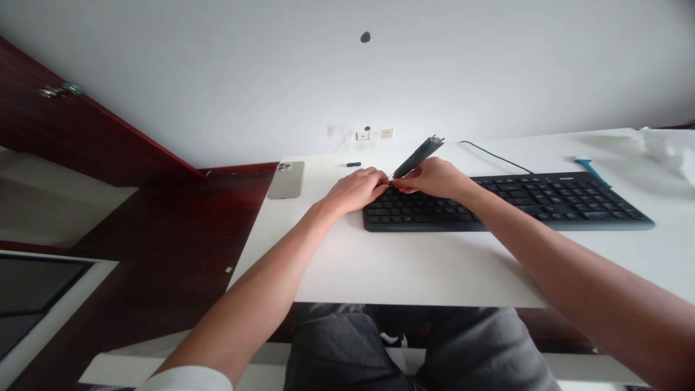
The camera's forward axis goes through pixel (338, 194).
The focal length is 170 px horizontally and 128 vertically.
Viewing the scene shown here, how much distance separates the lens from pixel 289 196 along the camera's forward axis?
1.298 feet

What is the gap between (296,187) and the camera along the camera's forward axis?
16.28 inches

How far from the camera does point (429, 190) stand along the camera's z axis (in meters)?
0.262

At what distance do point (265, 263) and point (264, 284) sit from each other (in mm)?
32

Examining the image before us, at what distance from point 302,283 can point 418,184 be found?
10.68 inches

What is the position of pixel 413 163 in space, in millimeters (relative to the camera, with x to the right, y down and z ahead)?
(124, -67, 278)

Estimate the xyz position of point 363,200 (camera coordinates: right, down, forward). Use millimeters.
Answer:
(44, 13, 295)

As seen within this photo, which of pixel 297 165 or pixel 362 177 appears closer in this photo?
pixel 362 177

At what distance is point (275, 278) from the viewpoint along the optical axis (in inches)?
8.65

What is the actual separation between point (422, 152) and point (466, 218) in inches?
6.65

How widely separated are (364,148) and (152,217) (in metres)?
1.892

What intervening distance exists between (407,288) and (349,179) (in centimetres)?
24.1

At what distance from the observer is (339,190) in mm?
295

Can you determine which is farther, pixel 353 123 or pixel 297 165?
pixel 353 123

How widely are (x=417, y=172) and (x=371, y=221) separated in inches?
6.05

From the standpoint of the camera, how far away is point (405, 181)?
295 millimetres

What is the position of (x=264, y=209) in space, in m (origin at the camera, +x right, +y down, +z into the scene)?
(-0.167, 0.045, 0.380)

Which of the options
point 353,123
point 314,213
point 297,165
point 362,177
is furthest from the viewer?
point 353,123

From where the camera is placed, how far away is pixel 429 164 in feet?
0.904

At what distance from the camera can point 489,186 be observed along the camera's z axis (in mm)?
319

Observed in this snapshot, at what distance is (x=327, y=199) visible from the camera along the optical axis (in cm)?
28.9

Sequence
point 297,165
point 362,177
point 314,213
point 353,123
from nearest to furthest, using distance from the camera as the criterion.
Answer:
1. point 314,213
2. point 362,177
3. point 297,165
4. point 353,123
